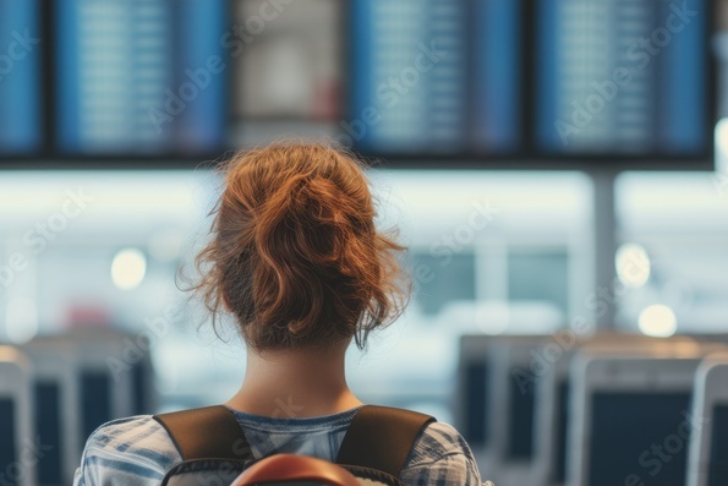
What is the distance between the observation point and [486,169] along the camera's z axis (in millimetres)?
4626

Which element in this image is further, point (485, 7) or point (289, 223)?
point (485, 7)

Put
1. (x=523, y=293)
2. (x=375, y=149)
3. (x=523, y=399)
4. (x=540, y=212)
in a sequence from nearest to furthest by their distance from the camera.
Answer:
(x=523, y=399), (x=375, y=149), (x=523, y=293), (x=540, y=212)

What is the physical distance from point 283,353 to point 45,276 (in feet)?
16.0

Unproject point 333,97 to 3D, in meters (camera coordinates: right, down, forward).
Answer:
(-0.14, -0.65, 4.79)

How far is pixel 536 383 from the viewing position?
11.0 feet

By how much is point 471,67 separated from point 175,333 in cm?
190

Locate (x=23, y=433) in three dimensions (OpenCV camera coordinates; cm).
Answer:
(-81, 45, 245)

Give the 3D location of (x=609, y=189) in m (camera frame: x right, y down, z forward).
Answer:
(1.13, -0.25, 4.99)

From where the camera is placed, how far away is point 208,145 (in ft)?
14.7

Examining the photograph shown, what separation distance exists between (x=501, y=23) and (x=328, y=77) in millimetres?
807

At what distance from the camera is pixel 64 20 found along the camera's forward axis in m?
4.49

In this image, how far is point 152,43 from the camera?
4.51 m

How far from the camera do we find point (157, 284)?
17.5ft

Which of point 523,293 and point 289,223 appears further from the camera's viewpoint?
point 523,293

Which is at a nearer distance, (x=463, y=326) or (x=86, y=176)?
(x=86, y=176)

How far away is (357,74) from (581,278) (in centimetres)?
149

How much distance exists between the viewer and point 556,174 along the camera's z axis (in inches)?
189

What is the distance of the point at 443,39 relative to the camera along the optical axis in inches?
182

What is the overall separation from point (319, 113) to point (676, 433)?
255 centimetres

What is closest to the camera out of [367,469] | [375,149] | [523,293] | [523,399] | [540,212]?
[367,469]

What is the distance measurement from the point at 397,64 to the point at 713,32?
1.36 m

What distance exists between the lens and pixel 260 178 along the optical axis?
1213mm
